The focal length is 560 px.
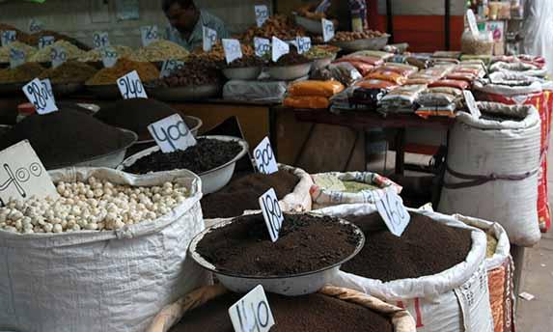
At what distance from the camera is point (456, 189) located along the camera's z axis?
2.55m

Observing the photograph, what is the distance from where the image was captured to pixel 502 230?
1739mm

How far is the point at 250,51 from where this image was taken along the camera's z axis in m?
3.46

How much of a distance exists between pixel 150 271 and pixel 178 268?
0.08 meters

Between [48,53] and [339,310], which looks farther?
[48,53]

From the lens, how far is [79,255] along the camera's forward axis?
3.76ft

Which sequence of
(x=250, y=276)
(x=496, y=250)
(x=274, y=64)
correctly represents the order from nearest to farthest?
1. (x=250, y=276)
2. (x=496, y=250)
3. (x=274, y=64)

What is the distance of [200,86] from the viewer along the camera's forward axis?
115 inches

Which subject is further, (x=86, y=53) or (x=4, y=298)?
(x=86, y=53)

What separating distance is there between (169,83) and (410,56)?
62.4 inches

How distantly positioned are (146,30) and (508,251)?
3065 millimetres

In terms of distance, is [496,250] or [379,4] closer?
[496,250]

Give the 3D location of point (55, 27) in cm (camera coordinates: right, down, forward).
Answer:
(-250, -157, 635)

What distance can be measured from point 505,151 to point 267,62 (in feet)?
4.13

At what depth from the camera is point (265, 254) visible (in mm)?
1240

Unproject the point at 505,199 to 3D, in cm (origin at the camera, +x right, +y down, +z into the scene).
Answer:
(99, 14, 244)

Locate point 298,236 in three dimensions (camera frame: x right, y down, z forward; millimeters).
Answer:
(52, 165, 1308)

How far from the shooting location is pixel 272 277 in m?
1.16

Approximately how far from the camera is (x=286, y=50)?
308cm

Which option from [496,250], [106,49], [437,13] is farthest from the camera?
[437,13]

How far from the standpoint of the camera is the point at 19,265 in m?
1.16

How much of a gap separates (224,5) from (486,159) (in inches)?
145

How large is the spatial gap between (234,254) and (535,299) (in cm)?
202
